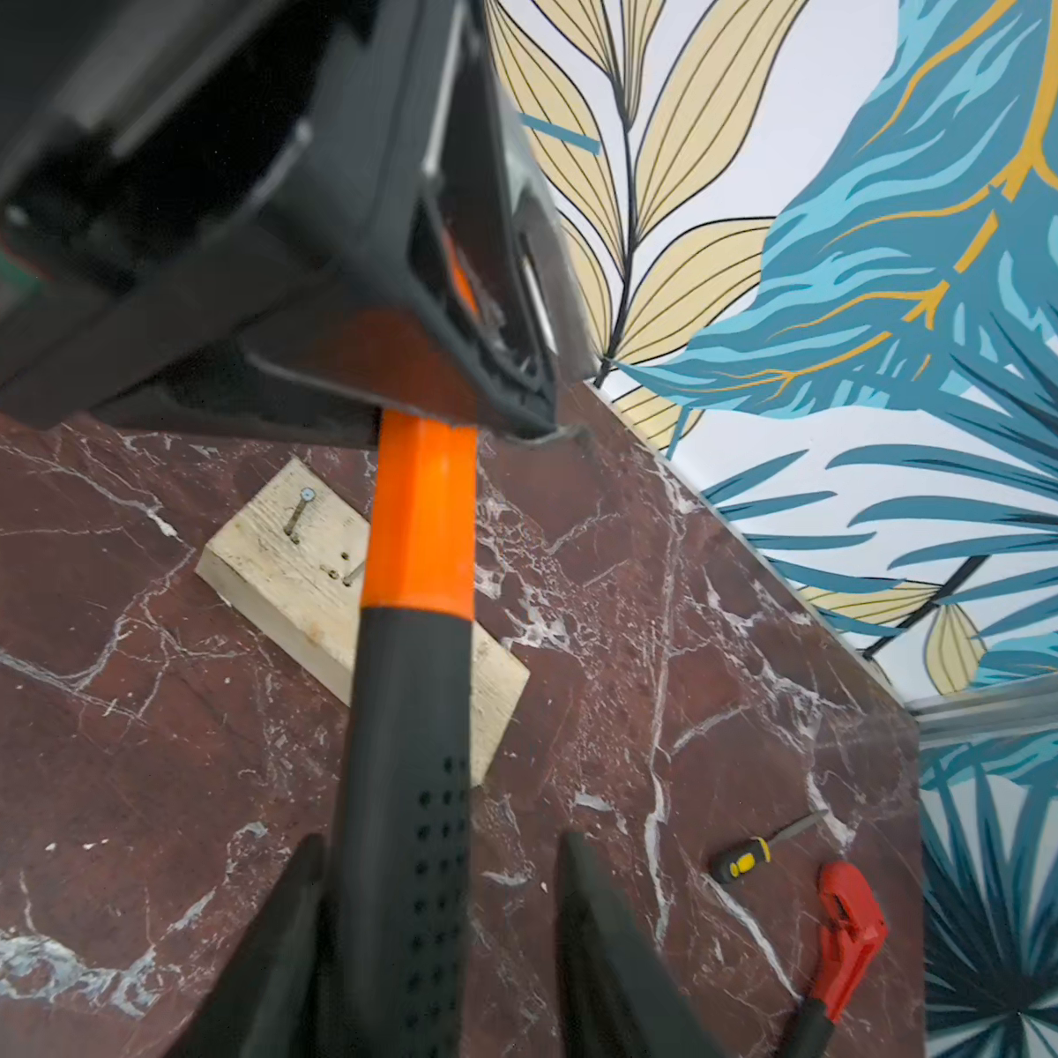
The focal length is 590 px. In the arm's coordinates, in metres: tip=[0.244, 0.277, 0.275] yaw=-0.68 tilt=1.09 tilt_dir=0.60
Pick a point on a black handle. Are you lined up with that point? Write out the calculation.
Black handle: pixel (413, 778)
Spot straight below the gripper: (445, 859)
Error right in the picture ≈ -0.013 m
Error up in the picture ≈ 0.007 m
Picture right, in the arm's axes = (cos(yaw), sin(yaw)) = (cos(-0.68), sin(-0.68)) = (0.778, -0.629)
Picture up, in the arm's axes = (-sin(yaw), cos(yaw)) = (0.629, 0.778)
Move = error right × picture right + error up × picture up = -0.013 × (0.778, -0.629) + 0.007 × (0.629, 0.778) = (-0.006, 0.014) m
Goal = tip + move = (0.244, 0.277) + (-0.006, 0.014) = (0.238, 0.291) m
Length of the move = √((-0.006)² + 0.014²) = 0.015 m
Lined up (within 0.02 m)? 0.015 < 0.02, so yes
